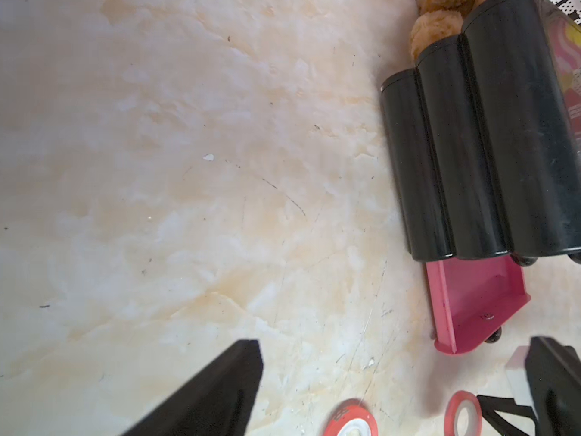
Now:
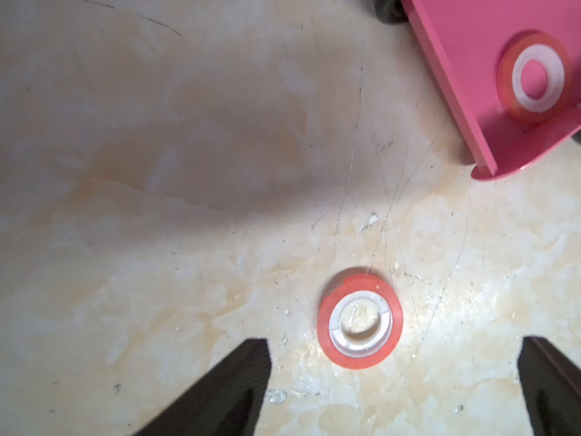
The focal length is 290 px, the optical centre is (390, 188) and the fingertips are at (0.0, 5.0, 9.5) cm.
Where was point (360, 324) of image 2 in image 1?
out of view
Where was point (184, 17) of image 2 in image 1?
[310, 206]
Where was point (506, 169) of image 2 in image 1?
[460, 350]
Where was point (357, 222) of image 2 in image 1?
[362, 362]
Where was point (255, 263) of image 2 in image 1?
[294, 384]
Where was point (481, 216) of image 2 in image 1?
[425, 372]
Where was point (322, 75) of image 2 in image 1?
[367, 260]
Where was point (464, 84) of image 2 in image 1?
[449, 298]
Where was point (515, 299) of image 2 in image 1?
out of view
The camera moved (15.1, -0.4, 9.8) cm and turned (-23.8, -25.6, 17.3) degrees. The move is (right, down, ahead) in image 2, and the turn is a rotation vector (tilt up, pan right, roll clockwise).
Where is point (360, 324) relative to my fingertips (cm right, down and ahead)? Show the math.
In image 1: out of view, so can't triangulate
Depth by eye: about 18.9 cm
Right of the camera: about -1.9 cm
Down from the camera: about 8.3 cm
Offset = (right, down, depth) - fingertips = (-1.9, 8.3, 18.9) - (0.0, 5.0, 9.5) = (-1.9, 3.3, 9.4) cm
Between the fingers? no
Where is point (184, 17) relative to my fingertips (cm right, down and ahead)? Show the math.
In image 1: (310, 206)
Lens distortion: small
Without the rotation = (310, 206) rotated by (23.8, 25.6, -17.3) degrees = (431, 86)
Parallax in x = 431 - 184 = 247 px
Pixels from centre = 431 - 390 = 41 px
Depth = (focal length * move right - pixels from centre * move ahead) / parallax = (290 * 15.1 - 41 * 9.8) / 247 = (4379 - 401.8) / 247 = 3977.2 / 247 = 16.1 cm
Right of the camera: about -11.4 cm
Down from the camera: about -8.9 cm
Offset = (right, down, depth) - fingertips = (-11.4, -8.9, 16.1) - (0.0, 5.0, 9.5) = (-11.4, -13.9, 6.6) cm
Between the fingers? no
